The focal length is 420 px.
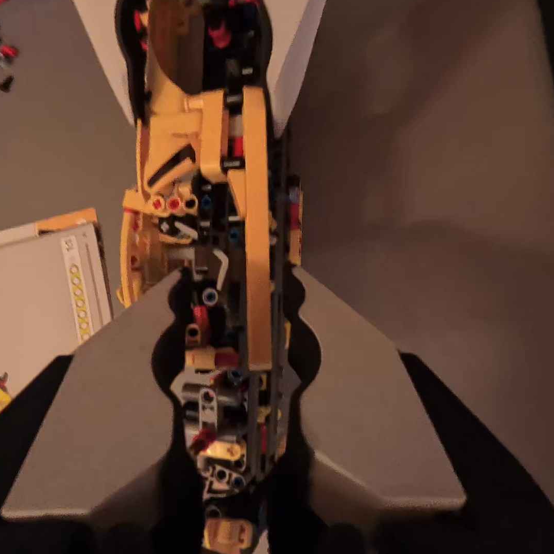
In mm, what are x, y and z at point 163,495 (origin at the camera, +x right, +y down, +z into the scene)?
(-20, 37, 67)

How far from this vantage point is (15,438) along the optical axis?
68 millimetres

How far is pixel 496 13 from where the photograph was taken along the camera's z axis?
272 mm

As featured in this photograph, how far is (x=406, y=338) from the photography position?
25.9 centimetres

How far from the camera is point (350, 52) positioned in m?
0.280

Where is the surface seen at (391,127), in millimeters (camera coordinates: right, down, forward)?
(68, -90, 273)

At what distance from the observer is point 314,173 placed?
27.6 cm

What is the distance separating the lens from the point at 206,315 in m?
0.177

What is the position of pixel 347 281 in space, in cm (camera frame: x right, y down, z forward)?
(4.2, 0.5, 26.7)

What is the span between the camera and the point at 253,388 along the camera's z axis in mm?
164

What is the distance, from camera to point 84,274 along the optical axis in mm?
287

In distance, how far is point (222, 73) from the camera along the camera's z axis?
186 mm
